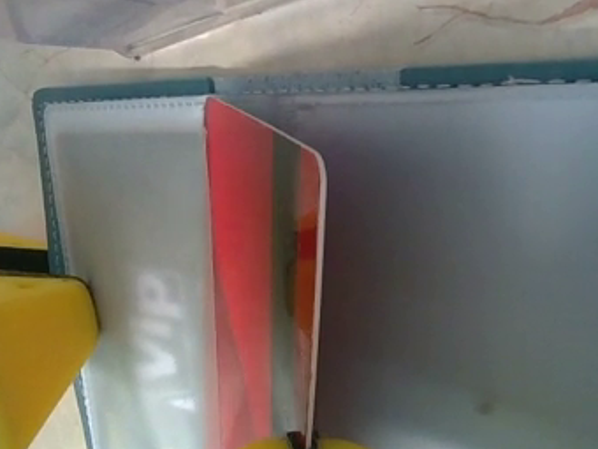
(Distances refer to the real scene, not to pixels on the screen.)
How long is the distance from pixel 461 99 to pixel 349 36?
0.024 m

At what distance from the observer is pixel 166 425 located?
5.93 inches

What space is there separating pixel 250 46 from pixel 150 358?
0.069 m

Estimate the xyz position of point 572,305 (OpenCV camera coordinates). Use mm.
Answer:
(35, 10, 88)

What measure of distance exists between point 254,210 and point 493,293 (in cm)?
4.1

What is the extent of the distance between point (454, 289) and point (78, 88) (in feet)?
0.340

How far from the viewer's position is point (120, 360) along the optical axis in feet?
0.510

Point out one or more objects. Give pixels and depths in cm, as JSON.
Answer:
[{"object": "red credit card", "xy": [262, 272], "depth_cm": 11.6}]

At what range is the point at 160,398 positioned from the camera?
149mm

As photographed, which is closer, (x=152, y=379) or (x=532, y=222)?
(x=532, y=222)

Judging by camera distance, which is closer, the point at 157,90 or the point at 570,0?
the point at 570,0

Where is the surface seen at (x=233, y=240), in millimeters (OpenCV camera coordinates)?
(-12, 3, 121)

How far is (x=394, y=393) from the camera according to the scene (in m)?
0.109

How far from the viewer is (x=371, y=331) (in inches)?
4.31

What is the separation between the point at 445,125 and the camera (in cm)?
9.5

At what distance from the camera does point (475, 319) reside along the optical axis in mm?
97

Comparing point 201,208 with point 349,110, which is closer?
point 349,110

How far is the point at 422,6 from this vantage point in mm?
99
